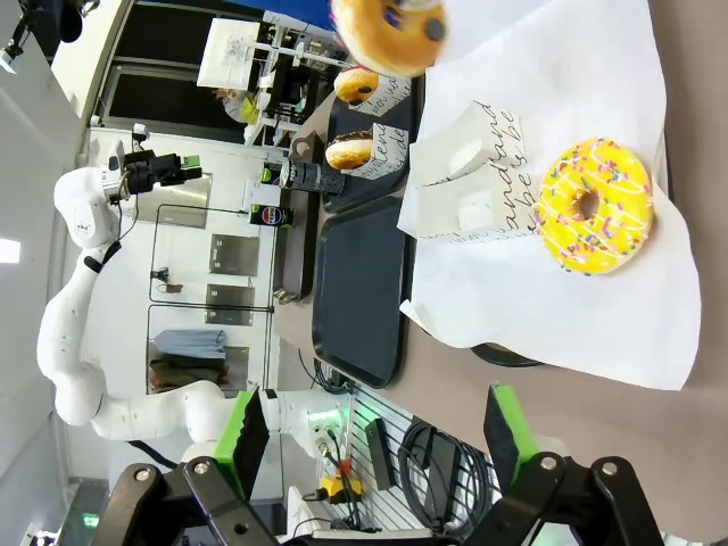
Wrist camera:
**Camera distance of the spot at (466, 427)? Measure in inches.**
15.5

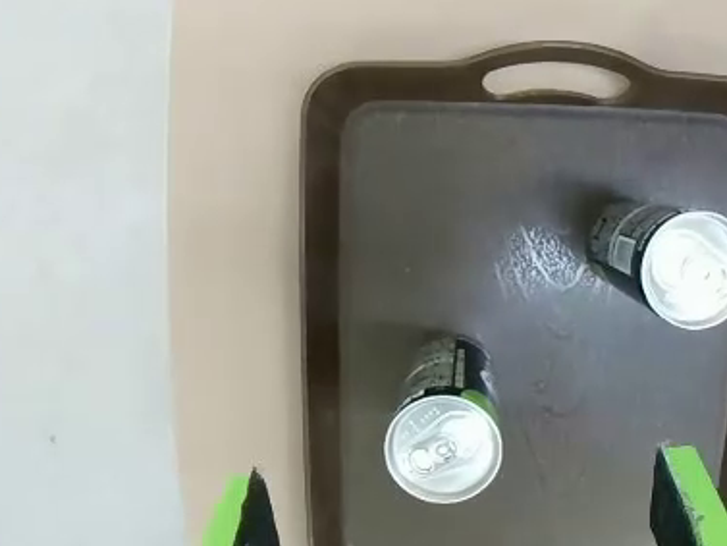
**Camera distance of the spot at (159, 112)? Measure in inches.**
49.5

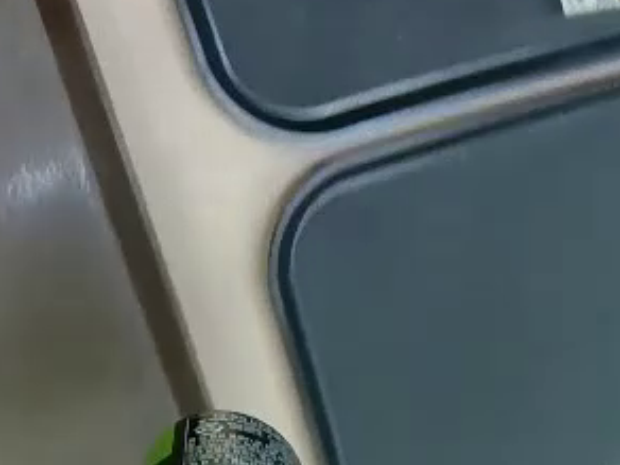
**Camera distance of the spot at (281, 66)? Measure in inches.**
15.2

